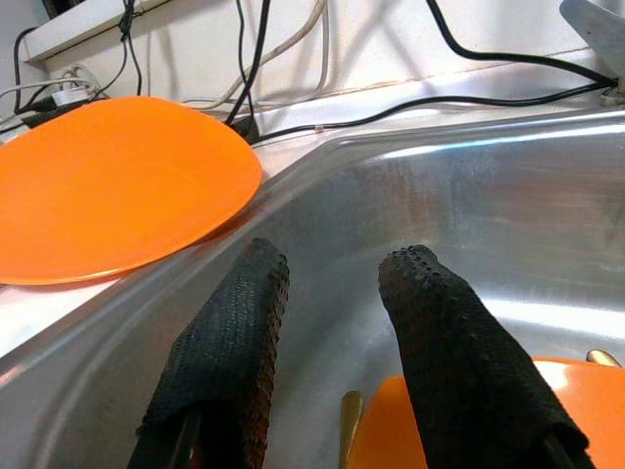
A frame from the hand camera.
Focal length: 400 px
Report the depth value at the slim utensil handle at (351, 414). ~0.314 m
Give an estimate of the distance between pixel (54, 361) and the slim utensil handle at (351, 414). ~0.224 m
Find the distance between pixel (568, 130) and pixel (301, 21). ~0.317 m
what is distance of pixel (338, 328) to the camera ~0.349 m
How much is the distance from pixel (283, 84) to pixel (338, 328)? ~0.331 m
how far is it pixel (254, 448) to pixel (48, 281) ~0.228 m
